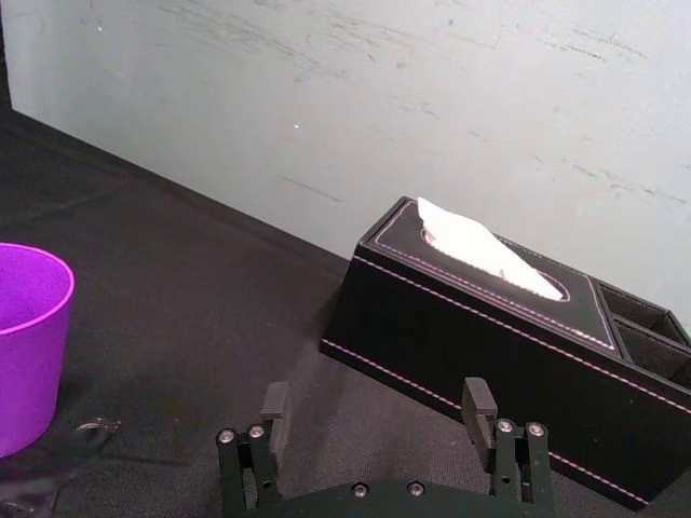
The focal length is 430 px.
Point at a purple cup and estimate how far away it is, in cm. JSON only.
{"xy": [28, 346], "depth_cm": 16.4}
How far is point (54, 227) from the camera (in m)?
0.34
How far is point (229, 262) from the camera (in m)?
0.38
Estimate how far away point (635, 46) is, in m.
0.50
